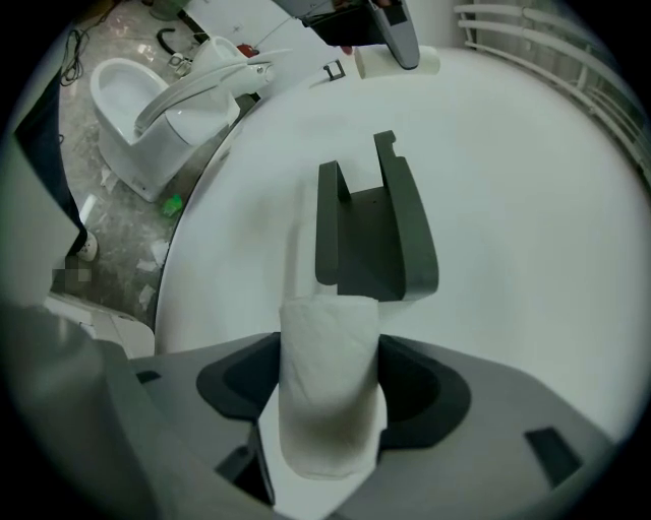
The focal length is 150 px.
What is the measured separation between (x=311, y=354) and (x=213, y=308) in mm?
341

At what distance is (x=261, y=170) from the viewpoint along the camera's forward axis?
1.278 ft

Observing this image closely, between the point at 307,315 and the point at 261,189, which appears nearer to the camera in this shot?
the point at 307,315

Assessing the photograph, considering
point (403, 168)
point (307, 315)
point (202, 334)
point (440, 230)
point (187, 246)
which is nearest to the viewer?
point (307, 315)

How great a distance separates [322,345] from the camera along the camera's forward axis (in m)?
0.072

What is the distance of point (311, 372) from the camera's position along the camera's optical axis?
0.229 feet

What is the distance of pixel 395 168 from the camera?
10.9cm

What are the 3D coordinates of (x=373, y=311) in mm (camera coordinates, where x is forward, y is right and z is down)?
(85, 27, 31)

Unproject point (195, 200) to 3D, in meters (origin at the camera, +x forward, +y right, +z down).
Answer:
(0.612, -0.666, -0.295)

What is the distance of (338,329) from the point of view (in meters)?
0.074

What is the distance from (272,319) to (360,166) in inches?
11.75

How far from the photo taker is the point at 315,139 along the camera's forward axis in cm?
33.8

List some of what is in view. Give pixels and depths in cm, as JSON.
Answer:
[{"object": "roll", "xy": [329, 397], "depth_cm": 6.5}, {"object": "holder", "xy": [371, 229], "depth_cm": 18.9}]

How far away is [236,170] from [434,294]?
0.688 m

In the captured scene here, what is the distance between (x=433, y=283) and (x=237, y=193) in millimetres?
512

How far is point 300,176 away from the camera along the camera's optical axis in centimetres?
30.4

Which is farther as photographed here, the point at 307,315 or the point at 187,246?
the point at 187,246

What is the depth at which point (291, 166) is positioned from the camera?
333 mm
